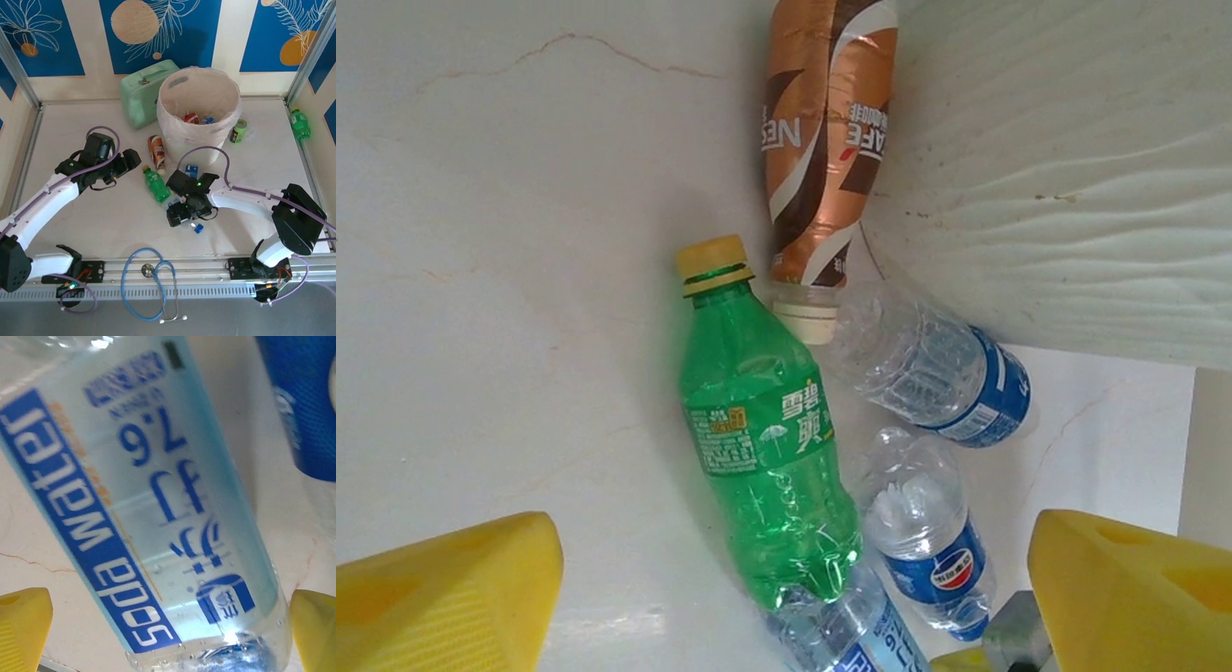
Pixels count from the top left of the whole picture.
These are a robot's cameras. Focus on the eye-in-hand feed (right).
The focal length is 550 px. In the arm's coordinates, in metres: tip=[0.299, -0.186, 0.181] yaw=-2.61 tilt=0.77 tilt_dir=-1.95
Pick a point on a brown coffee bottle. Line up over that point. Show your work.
Brown coffee bottle: pixel (820, 141)
Spot straight below the gripper: (551, 421)
Gap right in the image ~ 0.101 m
Gap up in the image ~ 0.118 m
Image right, in the arm's axes = (cos(yaw), sin(yaw)) = (cos(-2.61), sin(-2.61)) = (-0.862, -0.507)
Image up, in the arm's axes = (-sin(yaw), cos(yaw)) = (0.507, -0.862)
Move = gap right * image right + gap up * image up = 0.101 * (-0.862, -0.507) + 0.118 * (0.507, -0.862) = (-0.027, -0.153) m
Target = tip + move = (0.299, -0.186) + (-0.027, -0.153) = (0.272, -0.339) m
Distance to move = sqrt((-0.027)**2 + (-0.153)**2) = 0.155 m
Lined up before the move (within 0.02 m)? 0.155 >= 0.02, so no
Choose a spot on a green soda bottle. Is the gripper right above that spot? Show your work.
Green soda bottle: pixel (764, 436)
Spot straight below the gripper: (551, 421)
Gap right in the image ~ 0.068 m
Gap up in the image ~ -0.007 m
Image right, in the arm's axes = (cos(yaw), sin(yaw)) = (cos(-2.61), sin(-2.61)) = (-0.862, -0.507)
Image up, in the arm's axes = (-sin(yaw), cos(yaw)) = (0.507, -0.862)
Move = gap right * image right + gap up * image up = 0.068 * (-0.862, -0.507) + (-0.007) * (0.507, -0.862) = (-0.062, -0.028) m
Target = tip + move = (0.299, -0.186) + (-0.062, -0.028) = (0.237, -0.214) m
Distance to move = sqrt((-0.062)**2 + (-0.028)**2) = 0.068 m
Lined up (within 0.02 m)? 0.068 >= 0.02, so no
